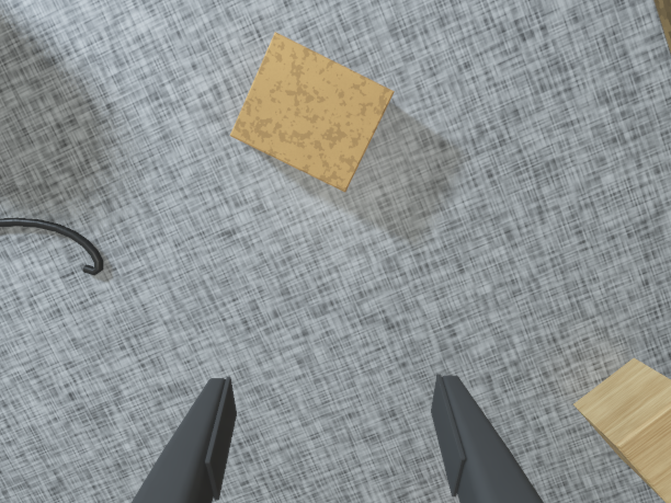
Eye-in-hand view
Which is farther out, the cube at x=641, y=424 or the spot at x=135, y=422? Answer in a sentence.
It's the spot at x=135, y=422.

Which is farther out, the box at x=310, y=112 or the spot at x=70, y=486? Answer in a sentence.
It's the spot at x=70, y=486.

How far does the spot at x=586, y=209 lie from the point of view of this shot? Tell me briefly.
Estimated at 256 mm.

